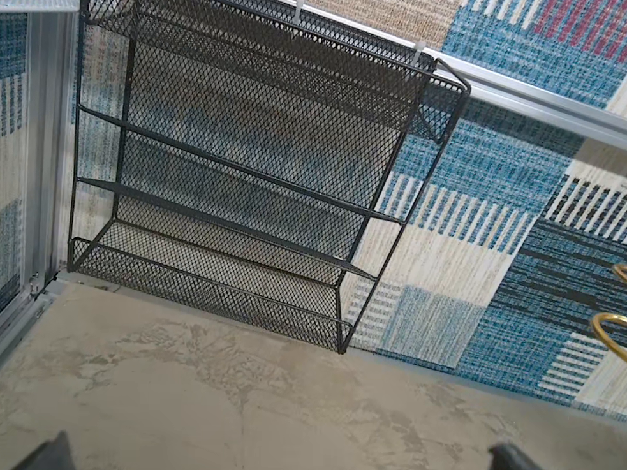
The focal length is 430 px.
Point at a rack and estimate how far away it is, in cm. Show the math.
Pixel: (275, 110)
Endpoints: (77, 102), (416, 205)
Span in pixels = √((416 − 77)² + (205 − 102)²) = 354 px
Real span ≈ 45.0 cm
Distance from the camera = focal length × real span / span in pixels = 430 × 45.0 / 354 = 54.7 cm
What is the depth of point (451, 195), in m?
0.57
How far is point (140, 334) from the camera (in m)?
0.54
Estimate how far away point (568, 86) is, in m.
0.50
